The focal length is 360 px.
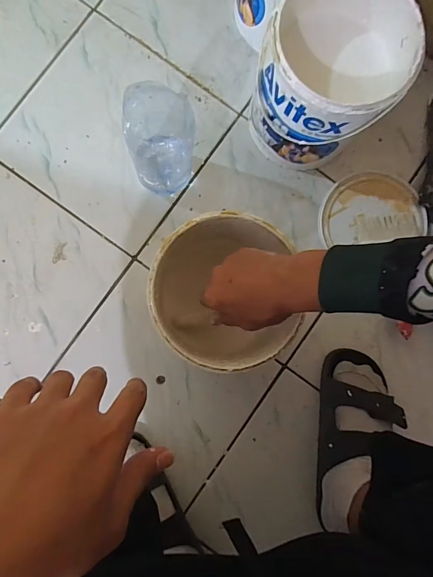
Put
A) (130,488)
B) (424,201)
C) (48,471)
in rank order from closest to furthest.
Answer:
1. (48,471)
2. (130,488)
3. (424,201)

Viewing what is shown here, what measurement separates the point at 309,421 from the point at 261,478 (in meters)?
0.119

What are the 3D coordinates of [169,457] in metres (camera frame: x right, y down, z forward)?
(-0.032, 0.117, 0.249)

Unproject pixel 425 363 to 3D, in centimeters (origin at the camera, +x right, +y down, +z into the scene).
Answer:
(34.9, 12.5, 61.9)

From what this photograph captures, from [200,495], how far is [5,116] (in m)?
0.688

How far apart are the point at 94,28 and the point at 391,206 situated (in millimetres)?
586

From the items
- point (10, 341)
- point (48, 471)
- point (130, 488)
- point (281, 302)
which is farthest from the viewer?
point (10, 341)

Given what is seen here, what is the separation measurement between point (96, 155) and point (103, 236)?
136 millimetres

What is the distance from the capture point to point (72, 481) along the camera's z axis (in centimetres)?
17.6

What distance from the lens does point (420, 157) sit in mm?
642

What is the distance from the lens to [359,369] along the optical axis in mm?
584

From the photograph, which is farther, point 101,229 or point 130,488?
point 101,229

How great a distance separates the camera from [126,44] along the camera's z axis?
0.603 m

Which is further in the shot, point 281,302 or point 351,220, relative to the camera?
point 351,220

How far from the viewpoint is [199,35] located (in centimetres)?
61.7

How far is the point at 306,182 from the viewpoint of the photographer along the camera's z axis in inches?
24.33

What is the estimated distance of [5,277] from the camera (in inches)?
22.20

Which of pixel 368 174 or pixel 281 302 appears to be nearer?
pixel 281 302

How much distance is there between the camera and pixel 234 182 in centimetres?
61.0

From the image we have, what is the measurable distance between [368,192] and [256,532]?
58.1cm

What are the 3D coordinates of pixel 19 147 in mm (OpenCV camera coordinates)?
(-323, -232, 582)

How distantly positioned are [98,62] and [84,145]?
5.68 inches

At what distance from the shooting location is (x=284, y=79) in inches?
17.12
